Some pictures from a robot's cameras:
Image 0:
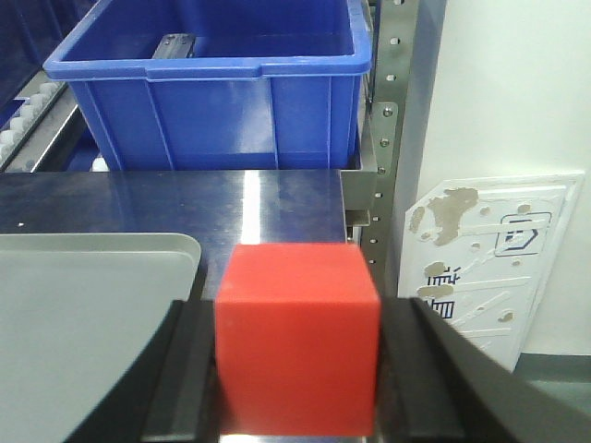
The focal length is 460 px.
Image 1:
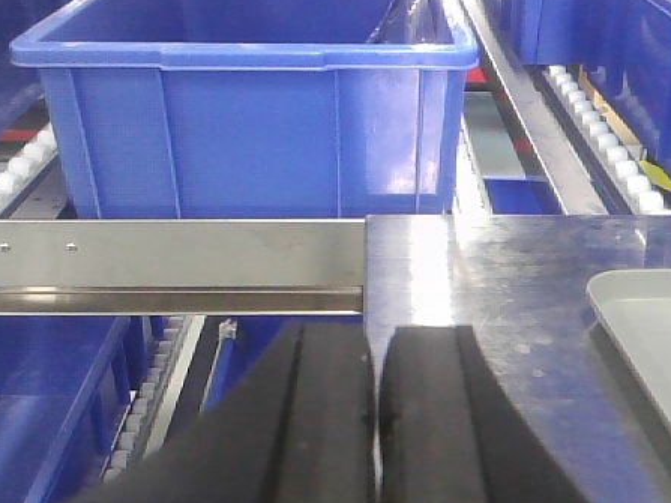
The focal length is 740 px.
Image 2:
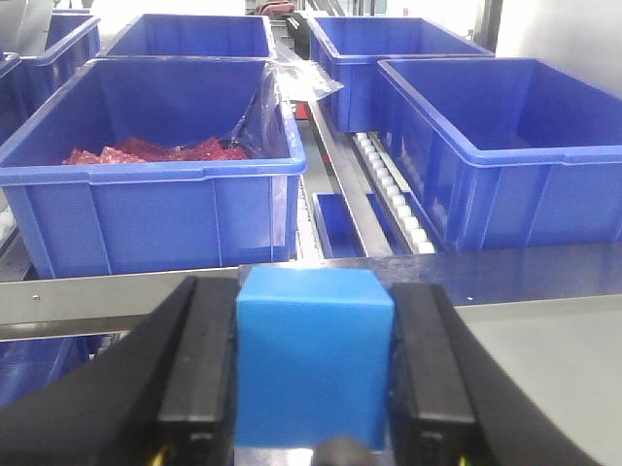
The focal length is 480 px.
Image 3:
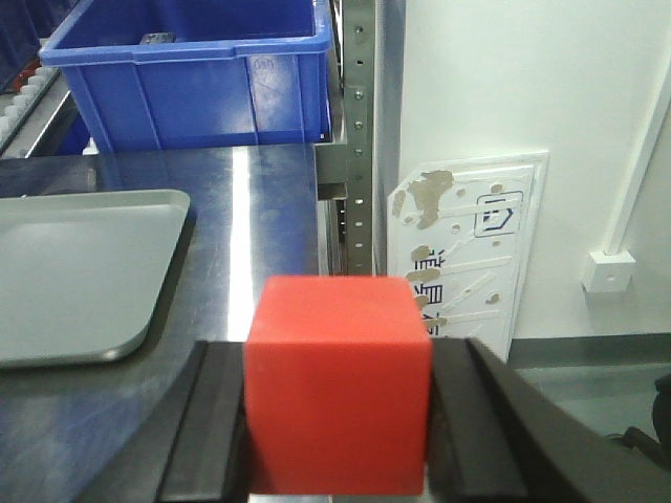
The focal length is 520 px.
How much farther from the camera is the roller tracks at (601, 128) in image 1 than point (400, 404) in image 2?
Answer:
75.1 cm
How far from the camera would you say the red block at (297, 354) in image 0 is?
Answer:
Around 9.5 cm
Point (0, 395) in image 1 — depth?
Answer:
Around 119.5 cm
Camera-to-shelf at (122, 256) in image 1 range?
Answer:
Around 63.7 cm
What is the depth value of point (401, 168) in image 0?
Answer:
Around 91.9 cm
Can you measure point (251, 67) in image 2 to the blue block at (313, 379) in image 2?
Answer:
Around 89.1 cm
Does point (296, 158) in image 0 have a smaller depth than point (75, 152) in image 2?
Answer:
Yes
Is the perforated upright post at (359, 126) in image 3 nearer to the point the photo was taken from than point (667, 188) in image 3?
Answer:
Yes
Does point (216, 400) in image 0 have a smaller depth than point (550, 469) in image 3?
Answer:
No
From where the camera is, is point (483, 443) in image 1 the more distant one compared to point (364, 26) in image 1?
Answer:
No
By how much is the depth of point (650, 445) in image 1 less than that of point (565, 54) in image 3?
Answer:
55.4 cm
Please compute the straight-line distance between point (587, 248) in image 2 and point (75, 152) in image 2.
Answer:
Around 72.6 cm
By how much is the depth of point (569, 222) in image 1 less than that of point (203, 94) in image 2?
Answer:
38.5 cm
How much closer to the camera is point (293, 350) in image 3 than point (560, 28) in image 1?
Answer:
90.8 cm
